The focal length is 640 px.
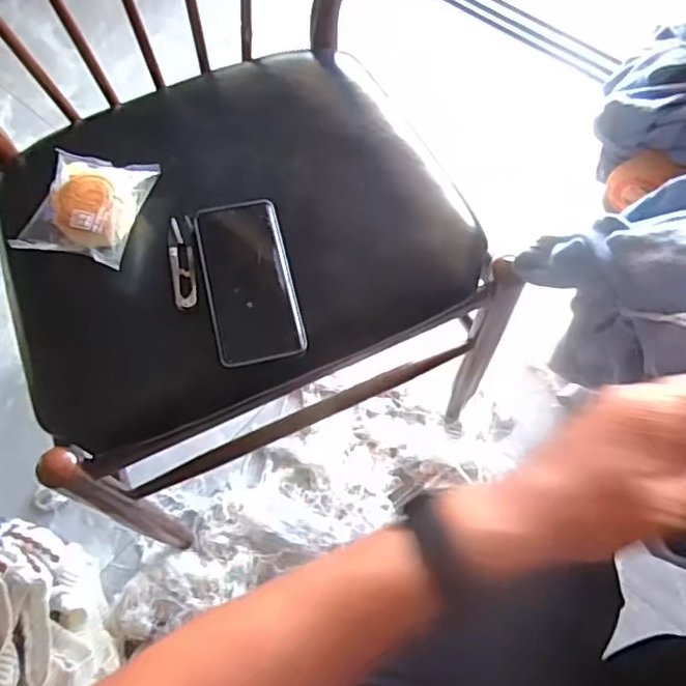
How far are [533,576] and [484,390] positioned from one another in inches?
17.52

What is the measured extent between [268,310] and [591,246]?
0.267m

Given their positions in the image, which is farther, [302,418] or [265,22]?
[265,22]

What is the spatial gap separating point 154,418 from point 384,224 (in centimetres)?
28.1

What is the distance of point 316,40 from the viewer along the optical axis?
721 millimetres

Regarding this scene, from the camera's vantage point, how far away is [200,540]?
87.1 centimetres

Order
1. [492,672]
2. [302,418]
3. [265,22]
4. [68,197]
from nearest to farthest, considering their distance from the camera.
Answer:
[492,672] → [68,197] → [302,418] → [265,22]

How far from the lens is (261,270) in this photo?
57.4 cm

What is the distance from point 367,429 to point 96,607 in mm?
427

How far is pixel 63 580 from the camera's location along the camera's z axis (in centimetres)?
81.5

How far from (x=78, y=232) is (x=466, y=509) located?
429mm

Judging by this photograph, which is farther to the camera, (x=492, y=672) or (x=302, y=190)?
(x=302, y=190)

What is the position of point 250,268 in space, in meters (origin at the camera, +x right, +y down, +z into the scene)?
(-0.083, -0.067, 0.575)

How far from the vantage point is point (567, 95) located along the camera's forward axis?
1140 mm

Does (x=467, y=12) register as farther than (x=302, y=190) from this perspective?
Yes

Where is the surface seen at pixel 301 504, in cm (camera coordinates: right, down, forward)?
(-5.8, 22.2, 88.1)

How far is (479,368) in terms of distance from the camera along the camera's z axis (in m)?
0.784

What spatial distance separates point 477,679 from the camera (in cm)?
51.4

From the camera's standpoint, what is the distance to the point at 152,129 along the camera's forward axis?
0.661 m

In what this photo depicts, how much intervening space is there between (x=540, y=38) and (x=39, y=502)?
3.616 feet

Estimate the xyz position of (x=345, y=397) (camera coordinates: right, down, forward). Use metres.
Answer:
(0.003, 0.060, 0.706)

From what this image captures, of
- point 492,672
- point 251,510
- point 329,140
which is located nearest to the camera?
point 492,672

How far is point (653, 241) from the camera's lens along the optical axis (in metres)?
0.422
